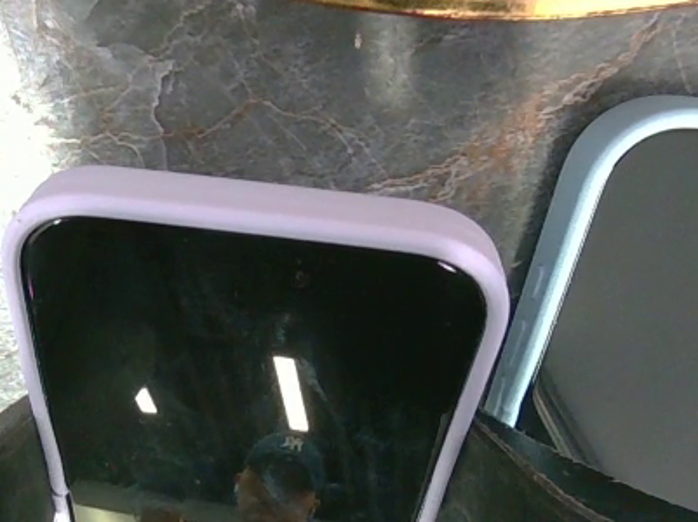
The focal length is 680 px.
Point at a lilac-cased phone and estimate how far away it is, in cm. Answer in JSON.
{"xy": [258, 425], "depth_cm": 11.4}
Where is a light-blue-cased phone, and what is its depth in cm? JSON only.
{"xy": [676, 338], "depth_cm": 13.2}
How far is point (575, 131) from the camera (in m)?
0.12
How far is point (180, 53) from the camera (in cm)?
11.6
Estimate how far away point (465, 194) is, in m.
0.13
